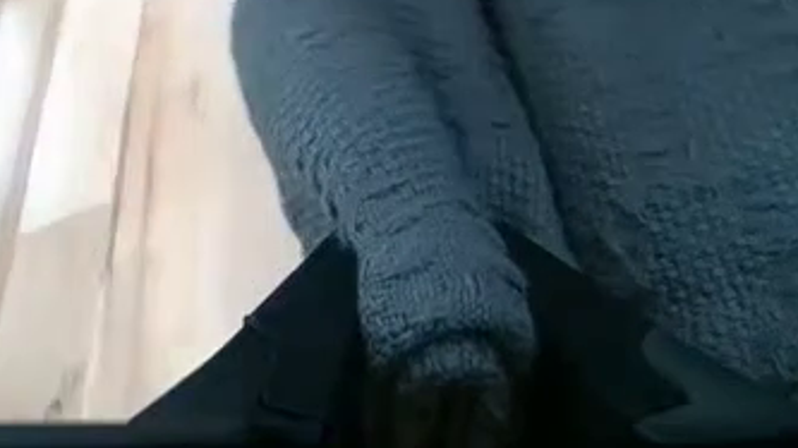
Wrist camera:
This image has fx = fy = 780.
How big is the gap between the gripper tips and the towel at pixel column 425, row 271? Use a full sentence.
The separation between the fingertips and the towel at pixel column 425, row 271 measures 0.030 meters.
